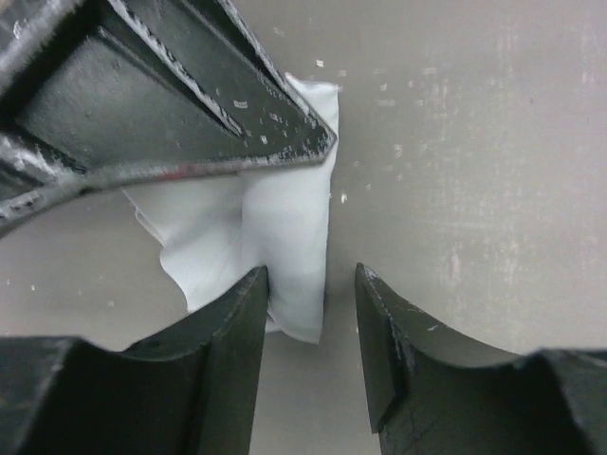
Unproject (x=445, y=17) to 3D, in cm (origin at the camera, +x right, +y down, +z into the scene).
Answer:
(5.3, -8.1, 14.1)

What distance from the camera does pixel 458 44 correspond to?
0.14 meters

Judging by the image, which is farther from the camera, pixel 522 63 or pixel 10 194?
pixel 522 63

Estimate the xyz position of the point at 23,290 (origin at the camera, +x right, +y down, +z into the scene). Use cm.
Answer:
(-15.0, 3.3, 19.3)

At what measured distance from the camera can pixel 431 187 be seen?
0.476 feet

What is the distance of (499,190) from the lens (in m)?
0.14

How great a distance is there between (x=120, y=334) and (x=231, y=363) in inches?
4.96

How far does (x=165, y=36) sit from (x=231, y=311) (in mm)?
74

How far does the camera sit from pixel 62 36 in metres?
0.08

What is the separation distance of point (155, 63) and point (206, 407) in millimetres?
84

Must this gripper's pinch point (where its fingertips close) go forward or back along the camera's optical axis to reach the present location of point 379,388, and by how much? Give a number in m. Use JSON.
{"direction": "back", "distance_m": 0.060}

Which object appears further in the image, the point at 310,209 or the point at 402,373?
the point at 310,209

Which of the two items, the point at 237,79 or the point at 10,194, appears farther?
the point at 237,79

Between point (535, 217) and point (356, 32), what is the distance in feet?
0.33

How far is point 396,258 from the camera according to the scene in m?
0.15

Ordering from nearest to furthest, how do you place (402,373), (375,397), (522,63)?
(402,373), (375,397), (522,63)

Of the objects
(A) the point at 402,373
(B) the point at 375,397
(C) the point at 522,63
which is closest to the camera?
(A) the point at 402,373

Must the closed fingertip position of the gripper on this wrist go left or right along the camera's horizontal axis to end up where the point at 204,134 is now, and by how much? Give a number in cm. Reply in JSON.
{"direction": "left", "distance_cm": 3.0}

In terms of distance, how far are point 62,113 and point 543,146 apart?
15.3cm

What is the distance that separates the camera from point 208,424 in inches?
2.61

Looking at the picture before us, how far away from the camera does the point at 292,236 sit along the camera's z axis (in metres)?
0.14

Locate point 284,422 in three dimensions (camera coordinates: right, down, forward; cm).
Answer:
(-1.1, 8.6, 16.3)

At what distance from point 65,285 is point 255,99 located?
14.8 cm

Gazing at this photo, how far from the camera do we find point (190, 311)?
171 millimetres

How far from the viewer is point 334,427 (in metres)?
0.16

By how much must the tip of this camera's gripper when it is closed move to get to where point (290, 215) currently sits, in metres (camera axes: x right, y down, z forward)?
(-0.007, -0.024, -0.012)

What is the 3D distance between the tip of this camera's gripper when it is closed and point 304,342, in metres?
0.03
